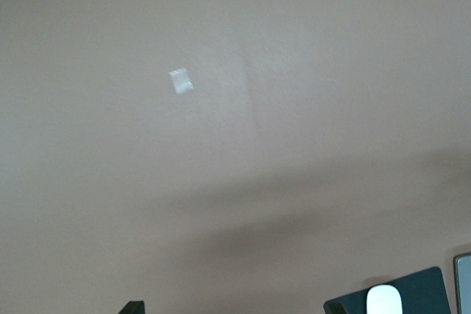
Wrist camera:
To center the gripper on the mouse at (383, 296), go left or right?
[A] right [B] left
[A]
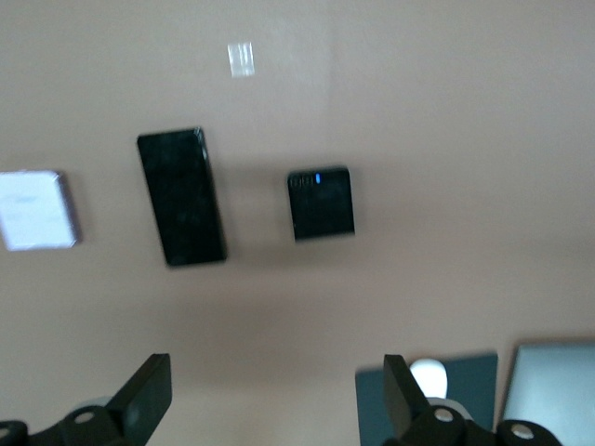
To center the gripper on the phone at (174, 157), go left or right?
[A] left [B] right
[A]
